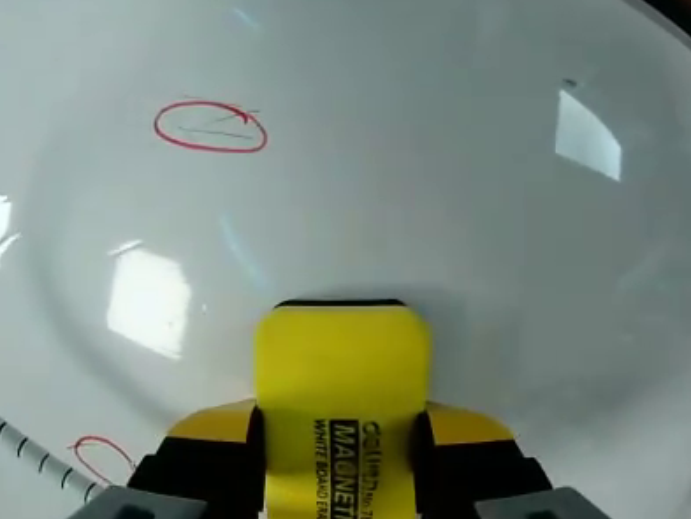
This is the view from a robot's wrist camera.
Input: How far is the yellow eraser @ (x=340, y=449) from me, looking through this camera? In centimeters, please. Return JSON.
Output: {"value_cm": 9.3}
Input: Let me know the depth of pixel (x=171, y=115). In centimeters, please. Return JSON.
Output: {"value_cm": 12.6}
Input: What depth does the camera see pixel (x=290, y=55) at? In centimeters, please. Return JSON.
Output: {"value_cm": 12.6}
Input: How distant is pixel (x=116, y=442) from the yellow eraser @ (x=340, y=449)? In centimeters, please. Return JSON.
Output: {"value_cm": 10.6}
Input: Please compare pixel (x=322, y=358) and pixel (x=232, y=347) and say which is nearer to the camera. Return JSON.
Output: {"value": "pixel (x=322, y=358)"}
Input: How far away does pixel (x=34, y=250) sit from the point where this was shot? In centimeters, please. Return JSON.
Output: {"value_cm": 12.6}
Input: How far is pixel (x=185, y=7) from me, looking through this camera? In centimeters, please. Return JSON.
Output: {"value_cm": 12.8}
